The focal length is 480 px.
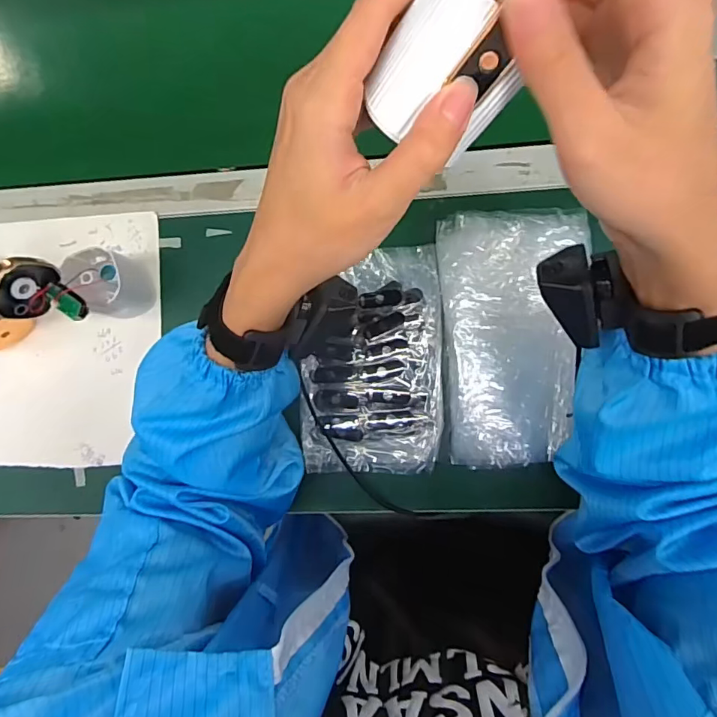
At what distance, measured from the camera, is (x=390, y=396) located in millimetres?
441

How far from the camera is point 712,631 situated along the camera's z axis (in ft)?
0.842

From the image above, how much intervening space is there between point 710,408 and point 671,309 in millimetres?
78

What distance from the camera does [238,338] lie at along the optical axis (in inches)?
10.91

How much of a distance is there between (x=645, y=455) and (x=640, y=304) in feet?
0.340

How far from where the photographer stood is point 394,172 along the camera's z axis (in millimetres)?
206

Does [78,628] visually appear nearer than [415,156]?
No

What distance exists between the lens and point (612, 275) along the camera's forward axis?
0.269 meters

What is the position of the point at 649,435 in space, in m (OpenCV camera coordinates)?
(0.181, 0.048, 0.297)

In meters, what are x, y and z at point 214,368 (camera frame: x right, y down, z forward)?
(-0.089, 0.006, 0.296)

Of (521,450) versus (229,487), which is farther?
(521,450)

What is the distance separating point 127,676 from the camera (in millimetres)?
231

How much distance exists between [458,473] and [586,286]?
0.235 m

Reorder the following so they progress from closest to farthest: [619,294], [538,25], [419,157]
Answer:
1. [538,25]
2. [419,157]
3. [619,294]

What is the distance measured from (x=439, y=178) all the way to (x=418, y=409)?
0.220 m

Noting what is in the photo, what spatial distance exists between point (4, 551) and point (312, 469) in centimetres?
153.7

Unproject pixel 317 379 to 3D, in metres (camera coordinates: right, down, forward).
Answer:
(-0.039, 0.020, 0.451)

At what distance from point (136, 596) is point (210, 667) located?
75 mm

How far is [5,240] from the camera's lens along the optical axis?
48.9cm

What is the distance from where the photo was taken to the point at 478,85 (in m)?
0.196

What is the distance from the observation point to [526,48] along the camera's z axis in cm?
17.3

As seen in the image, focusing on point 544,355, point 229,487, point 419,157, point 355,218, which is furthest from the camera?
point 544,355

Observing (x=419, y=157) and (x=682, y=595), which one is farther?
(x=682, y=595)
